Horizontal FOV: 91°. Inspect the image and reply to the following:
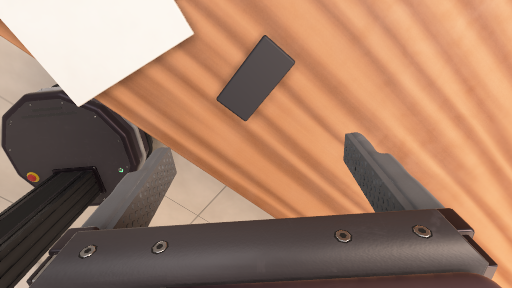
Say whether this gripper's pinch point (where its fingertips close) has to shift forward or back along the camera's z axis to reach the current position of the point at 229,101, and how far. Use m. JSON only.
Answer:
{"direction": "forward", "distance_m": 0.223}

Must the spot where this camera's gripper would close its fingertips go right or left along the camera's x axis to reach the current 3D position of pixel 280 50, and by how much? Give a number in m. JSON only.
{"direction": "right", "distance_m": 0.034}

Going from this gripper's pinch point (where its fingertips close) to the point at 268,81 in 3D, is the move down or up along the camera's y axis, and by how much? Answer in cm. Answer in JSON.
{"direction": "up", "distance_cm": 9.9}

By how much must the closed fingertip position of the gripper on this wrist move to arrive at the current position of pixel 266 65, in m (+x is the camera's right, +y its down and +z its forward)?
(0.014, -0.120, 0.199)

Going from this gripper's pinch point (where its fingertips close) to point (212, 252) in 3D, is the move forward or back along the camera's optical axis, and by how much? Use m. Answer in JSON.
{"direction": "back", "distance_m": 0.097}

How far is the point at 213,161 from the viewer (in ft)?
1.45

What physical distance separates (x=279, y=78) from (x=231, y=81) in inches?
2.81

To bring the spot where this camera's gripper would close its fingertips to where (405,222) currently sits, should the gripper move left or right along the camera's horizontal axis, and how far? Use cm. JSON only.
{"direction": "right", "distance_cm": 4.1}

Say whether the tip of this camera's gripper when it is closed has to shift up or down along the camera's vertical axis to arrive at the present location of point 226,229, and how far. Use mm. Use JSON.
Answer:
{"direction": "down", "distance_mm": 19}

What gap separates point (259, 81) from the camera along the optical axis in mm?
373

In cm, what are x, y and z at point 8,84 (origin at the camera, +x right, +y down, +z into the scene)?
(-111.8, -26.9, 113.2)

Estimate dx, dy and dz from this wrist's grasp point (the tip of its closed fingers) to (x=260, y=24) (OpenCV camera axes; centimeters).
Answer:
(0.5, -17.2, 18.3)

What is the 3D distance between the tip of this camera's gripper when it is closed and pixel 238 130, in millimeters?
256

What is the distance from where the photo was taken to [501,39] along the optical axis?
0.35 metres

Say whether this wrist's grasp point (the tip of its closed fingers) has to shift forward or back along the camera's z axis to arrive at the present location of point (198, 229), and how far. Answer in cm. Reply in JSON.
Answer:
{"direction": "back", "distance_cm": 8.9}

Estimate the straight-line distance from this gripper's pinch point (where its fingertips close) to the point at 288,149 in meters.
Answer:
0.27

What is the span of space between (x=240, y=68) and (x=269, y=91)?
55 mm

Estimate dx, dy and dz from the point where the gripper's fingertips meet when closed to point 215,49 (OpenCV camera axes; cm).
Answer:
(-5.9, -14.3, 19.8)

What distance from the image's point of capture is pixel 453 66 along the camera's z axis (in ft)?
1.21

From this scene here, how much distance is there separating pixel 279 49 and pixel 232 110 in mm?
114
